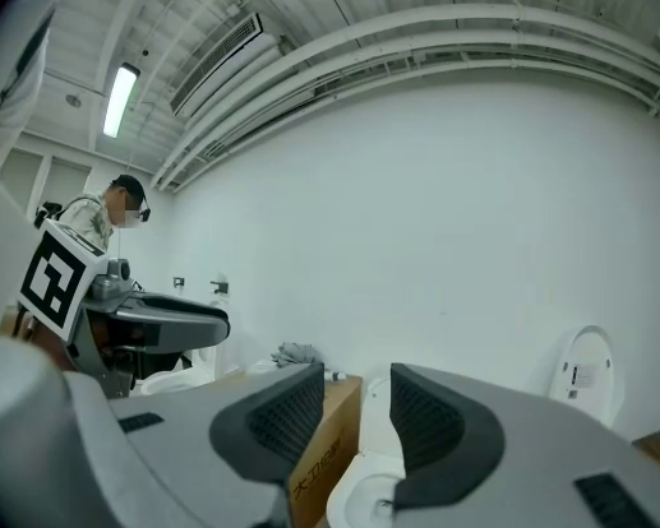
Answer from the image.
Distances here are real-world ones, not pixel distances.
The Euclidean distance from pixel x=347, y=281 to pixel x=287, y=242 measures 53.8 cm.
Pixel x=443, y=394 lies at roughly 6.4 cm from the camera.
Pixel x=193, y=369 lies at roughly 125.6 cm from the camera.
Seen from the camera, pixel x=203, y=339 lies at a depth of 14.7 cm.
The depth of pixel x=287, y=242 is 134.1 cm.
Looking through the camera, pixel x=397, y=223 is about 96.0 cm away.
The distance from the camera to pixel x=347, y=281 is 106.7 cm.
